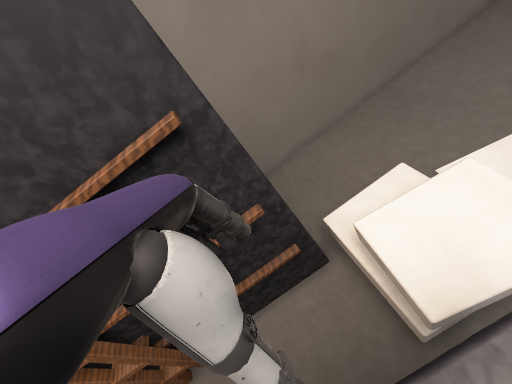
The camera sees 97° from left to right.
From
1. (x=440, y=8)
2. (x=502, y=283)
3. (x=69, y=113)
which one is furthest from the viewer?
(x=440, y=8)

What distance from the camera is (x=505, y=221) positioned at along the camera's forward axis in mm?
695

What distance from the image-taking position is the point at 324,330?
1.095m

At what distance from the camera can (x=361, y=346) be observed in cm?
99.4

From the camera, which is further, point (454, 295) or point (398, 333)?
point (398, 333)

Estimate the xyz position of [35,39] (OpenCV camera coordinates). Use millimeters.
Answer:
(-362, -250, 370)

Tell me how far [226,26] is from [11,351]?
4.962 ft

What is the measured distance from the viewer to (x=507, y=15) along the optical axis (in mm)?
1620

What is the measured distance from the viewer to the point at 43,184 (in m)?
0.501

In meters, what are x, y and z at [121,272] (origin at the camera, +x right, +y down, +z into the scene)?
(-0.058, 0.035, 0.098)

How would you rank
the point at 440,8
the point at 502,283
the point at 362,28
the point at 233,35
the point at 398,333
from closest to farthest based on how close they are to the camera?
the point at 502,283 → the point at 398,333 → the point at 233,35 → the point at 362,28 → the point at 440,8

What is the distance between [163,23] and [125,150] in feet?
3.258

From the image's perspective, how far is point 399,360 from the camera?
0.911 metres

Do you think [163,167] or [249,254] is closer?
[163,167]

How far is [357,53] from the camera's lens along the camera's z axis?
1607 mm

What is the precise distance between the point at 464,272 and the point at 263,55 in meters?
1.419

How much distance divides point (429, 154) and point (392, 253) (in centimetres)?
87.5

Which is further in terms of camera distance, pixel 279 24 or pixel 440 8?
pixel 440 8

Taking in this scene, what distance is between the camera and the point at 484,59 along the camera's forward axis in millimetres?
1509

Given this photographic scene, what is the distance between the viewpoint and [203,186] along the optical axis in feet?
2.159

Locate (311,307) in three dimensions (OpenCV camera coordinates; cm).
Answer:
(29.0, 60.5, 118.1)

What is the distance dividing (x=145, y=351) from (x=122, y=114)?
0.963 meters

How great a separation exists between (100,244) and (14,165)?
1.868 feet
